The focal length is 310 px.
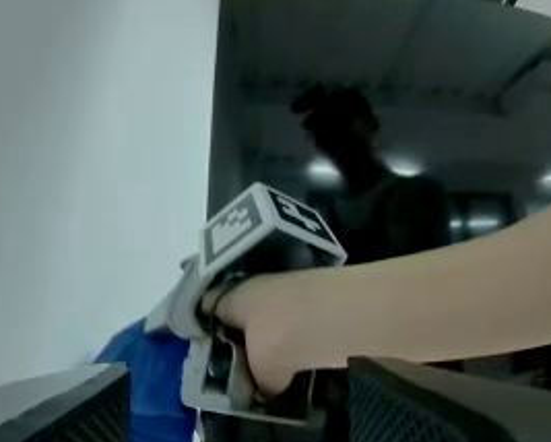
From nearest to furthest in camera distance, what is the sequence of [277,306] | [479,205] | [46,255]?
1. [277,306]
2. [46,255]
3. [479,205]

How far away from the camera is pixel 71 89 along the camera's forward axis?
0.292 metres

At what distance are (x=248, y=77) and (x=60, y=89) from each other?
24.8 centimetres

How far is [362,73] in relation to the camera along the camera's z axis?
427 mm

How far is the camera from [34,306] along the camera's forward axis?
0.240m

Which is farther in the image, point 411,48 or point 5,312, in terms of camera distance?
point 411,48

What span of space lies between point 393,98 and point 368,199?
16.5cm

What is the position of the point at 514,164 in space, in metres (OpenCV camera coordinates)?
(0.351, -0.080, 0.398)

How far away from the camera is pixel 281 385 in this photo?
0.196 m

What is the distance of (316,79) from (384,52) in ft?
0.425

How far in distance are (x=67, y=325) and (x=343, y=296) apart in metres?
0.294

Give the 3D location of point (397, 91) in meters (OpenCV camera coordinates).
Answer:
(0.179, -0.185, 0.421)

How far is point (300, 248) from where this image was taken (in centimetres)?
21.4

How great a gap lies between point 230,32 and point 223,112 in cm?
15.9

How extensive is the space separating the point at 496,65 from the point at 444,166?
0.259 metres

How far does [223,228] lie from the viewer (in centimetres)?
22.9

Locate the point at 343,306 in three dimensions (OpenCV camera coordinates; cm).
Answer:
(3.9, 4.9, 17.5)

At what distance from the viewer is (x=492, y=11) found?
49.7 cm

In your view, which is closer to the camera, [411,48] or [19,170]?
[19,170]

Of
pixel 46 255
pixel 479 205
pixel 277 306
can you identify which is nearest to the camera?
pixel 277 306

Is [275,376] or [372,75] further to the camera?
[372,75]

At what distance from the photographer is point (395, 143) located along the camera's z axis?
39.7 cm

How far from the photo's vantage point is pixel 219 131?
392 millimetres
